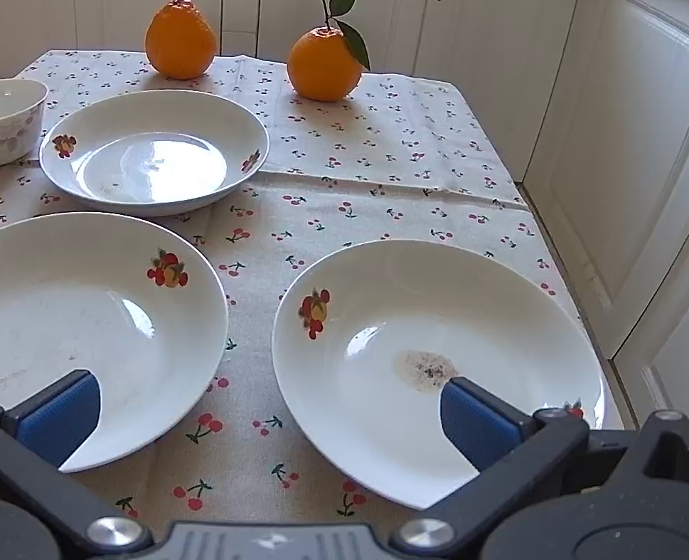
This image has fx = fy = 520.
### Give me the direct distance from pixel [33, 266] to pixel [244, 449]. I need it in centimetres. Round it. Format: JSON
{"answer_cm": 18}

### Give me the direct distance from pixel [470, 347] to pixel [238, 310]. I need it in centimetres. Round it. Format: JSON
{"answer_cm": 14}

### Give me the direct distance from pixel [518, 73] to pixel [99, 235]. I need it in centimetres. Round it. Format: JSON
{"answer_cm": 122}

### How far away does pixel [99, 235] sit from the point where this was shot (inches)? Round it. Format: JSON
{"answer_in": 12}

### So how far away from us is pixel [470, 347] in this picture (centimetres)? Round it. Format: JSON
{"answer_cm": 31}

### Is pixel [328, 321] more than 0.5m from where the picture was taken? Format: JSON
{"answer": false}

